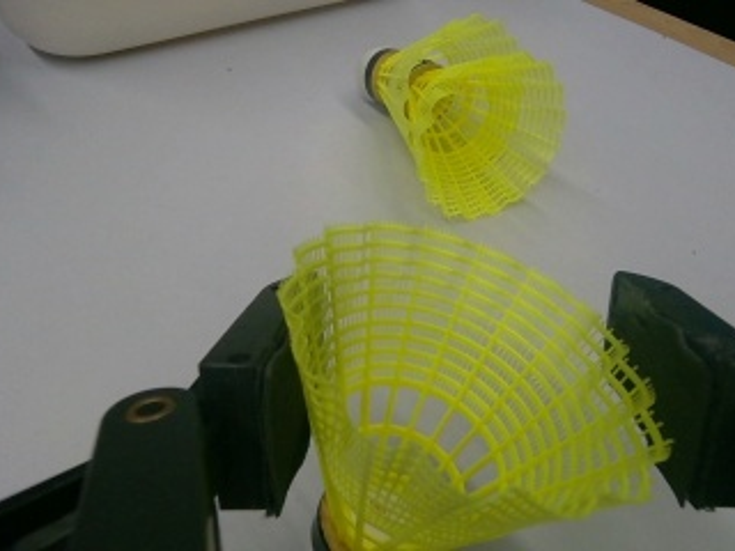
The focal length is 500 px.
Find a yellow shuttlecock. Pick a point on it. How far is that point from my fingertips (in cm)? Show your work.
Where the fingertips would meet: at (463, 304), depth ~ 11.2 cm
Yellow shuttlecock: at (469, 97), depth ~ 22.0 cm
Forward = object depth - fingertip depth = 22.0 - 11.2 = 10.8 cm
Right of the fingertips ~ 1.1 cm
Down from the fingertips ~ -8.5 cm
Total distance = sqrt(forward**2 + right**2 + down**2) = sqrt(10.8**2 + 1.1**2 + (-8.5)**2) = 13.8 cm
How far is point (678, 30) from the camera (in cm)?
39.1
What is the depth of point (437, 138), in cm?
22.3
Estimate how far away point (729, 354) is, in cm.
7.1
